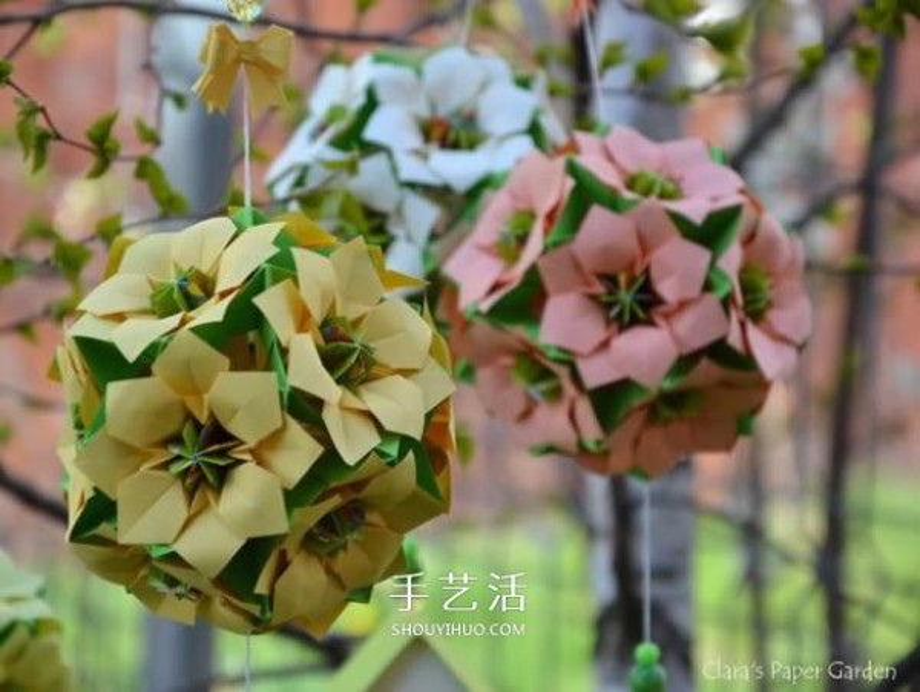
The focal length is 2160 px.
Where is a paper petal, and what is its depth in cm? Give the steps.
Position in the image: (356, 280)
Edges: (353, 240), (359, 315)
Size in pixels = √((359 − 353)² + (315 − 240)²) = 75 px
Physical size ≈ 2.2 cm
Depth = focal length × physical size / size in pixels = 2160 × 2.2 / 75 = 63.4 cm
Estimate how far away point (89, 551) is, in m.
0.62
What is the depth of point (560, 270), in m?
0.72
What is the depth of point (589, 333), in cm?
71.7
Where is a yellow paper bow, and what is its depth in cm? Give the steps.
Position in the image: (252, 62)
Edges: (195, 83), (290, 54)
Size in pixels = √((290 − 195)² + (83 − 54)²) = 99 px
Physical size ≈ 3.0 cm
Depth = focal length × physical size / size in pixels = 2160 × 3.0 / 99 = 65.5 cm
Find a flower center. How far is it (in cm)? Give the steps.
Position in the image: (203, 454)
Edges: (183, 485), (221, 427)
Size in pixels = √((221 − 183)² + (485 − 427)²) = 69 px
Physical size ≈ 1.9 cm
Depth = focal length × physical size / size in pixels = 2160 × 1.9 / 69 = 59.5 cm
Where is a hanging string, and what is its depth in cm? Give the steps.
Position in the image: (647, 560)
Edges: (646, 640), (647, 481)
Size in pixels = √((647 − 646)² + (640 − 481)²) = 159 px
Physical size ≈ 5.6 cm
Depth = focal length × physical size / size in pixels = 2160 × 5.6 / 159 = 76.1 cm
